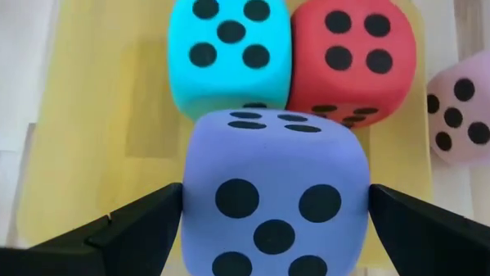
If this photo were converted to a disparity image with closer points shown lighter, which would be darker, the pink die at (469, 89) or the purple die at (277, 171)?
The pink die
If this photo were flipped upside down, would the purple die at (277, 171) appear above the cyan die at (228, 33)?
Yes
Suppose a haze effect is added that grows stronger toward the top of the picture; which of the pink die at (469, 89) or the purple die at (277, 171) looks hazier?
The pink die
If you cut the photo in half but wanted to keep the part of the yellow tray at (112, 133), which half would you throw away, right or left?
Right
If the pink die at (469, 89) slides right in the image, does the sideways gap between it and the red die at (353, 38) get smaller?
No
For a vector drawn from the purple die at (277, 171) to the red die at (353, 38) in image coordinates, does its horizontal component point right or left?
Right
